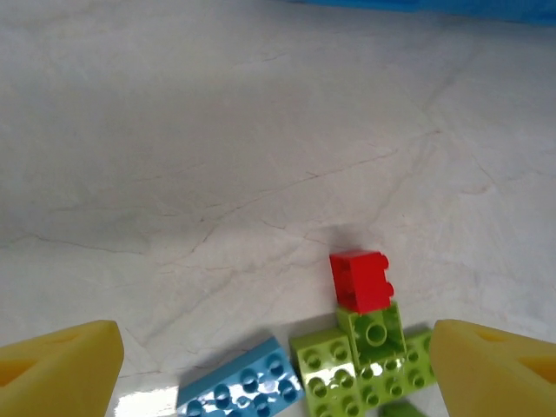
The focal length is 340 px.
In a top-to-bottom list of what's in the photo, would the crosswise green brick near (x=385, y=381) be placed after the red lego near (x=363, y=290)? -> yes
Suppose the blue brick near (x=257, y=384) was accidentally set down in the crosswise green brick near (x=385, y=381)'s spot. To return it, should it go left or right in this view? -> left
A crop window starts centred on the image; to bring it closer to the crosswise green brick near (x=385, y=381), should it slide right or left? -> right
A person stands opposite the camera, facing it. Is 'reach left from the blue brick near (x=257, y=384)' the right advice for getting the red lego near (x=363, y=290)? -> yes
